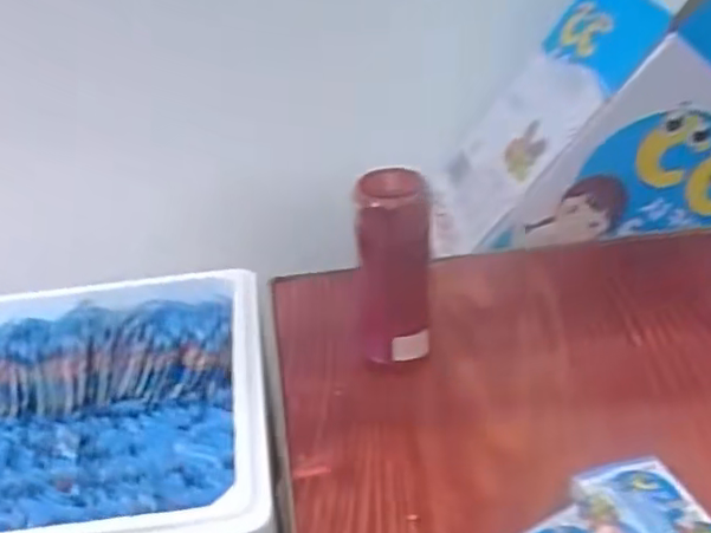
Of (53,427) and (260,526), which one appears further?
(53,427)

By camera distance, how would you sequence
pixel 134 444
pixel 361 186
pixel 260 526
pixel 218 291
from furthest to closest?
1. pixel 218 291
2. pixel 134 444
3. pixel 361 186
4. pixel 260 526

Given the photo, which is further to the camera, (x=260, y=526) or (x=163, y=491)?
(x=163, y=491)

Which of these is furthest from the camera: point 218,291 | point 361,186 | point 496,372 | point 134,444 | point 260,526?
point 218,291

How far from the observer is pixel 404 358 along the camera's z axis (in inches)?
27.06

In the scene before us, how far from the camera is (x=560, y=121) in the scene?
91.3 cm

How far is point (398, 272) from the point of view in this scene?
66.0 cm

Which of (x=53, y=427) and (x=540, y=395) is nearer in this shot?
(x=540, y=395)

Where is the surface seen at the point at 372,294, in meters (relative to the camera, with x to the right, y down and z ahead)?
(0.015, 0.028, 0.684)

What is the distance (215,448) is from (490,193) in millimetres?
443

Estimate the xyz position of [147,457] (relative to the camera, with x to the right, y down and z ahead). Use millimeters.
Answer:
(-222, 204, 754)

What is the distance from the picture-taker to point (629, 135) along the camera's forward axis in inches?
33.04

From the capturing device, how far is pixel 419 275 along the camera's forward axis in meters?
0.652

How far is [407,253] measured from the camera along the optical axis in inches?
25.26

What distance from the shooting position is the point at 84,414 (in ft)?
2.714

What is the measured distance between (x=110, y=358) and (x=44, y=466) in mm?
137

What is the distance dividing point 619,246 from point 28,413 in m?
0.732

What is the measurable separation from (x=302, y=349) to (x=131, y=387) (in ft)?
0.817

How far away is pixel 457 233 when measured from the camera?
0.965m

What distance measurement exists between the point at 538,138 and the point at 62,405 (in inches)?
25.40

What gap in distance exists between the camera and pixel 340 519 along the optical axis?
0.543 metres

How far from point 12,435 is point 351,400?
0.405m

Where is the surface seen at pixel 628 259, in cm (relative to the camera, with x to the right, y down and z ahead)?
(31.7, -0.5, 86.9)
